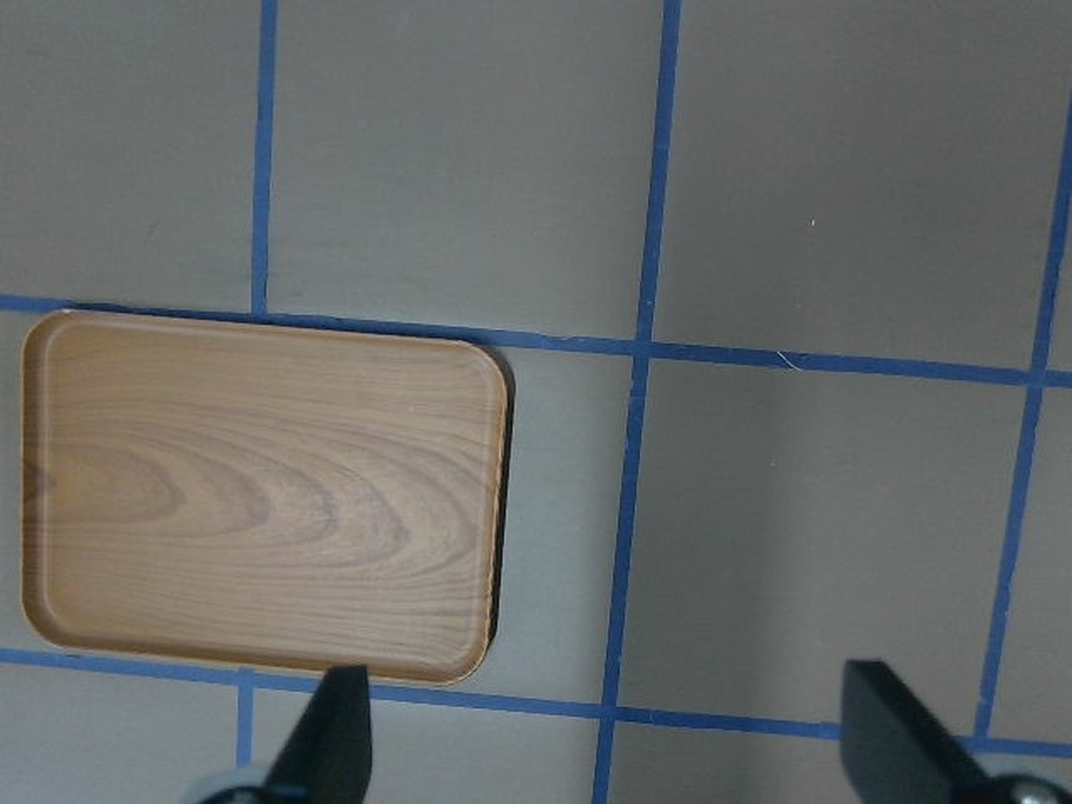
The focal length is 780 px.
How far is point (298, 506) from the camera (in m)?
0.504
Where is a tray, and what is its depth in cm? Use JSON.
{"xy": [260, 494], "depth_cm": 50.4}
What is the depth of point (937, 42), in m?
0.458
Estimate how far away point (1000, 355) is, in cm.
47.7
